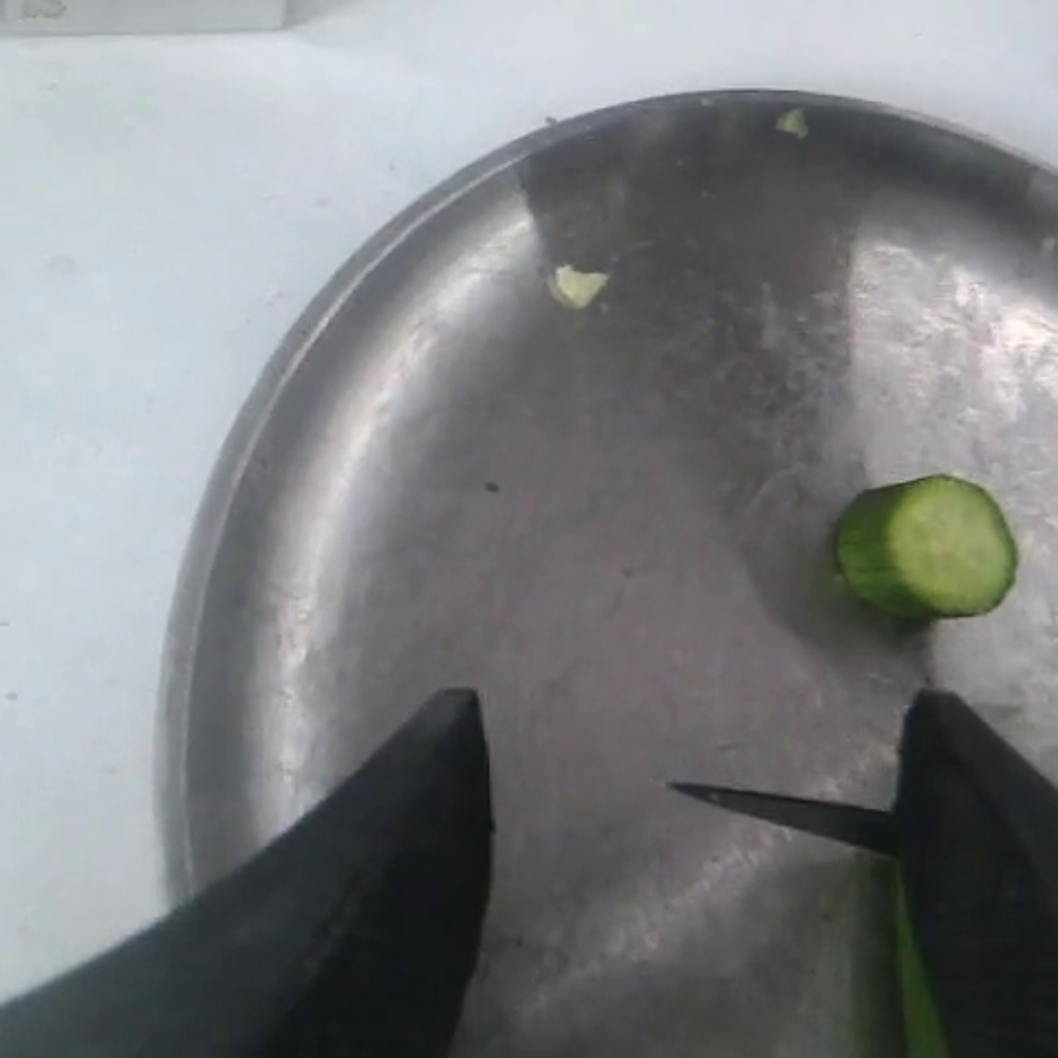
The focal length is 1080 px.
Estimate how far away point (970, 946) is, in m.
0.096
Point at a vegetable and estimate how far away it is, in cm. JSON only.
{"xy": [924, 545], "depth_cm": 20.2}
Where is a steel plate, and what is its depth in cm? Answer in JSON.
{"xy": [523, 497], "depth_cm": 19.2}
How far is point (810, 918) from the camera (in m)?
0.180
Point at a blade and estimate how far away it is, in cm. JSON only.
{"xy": [860, 827], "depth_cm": 18.9}
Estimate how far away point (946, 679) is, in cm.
20.8
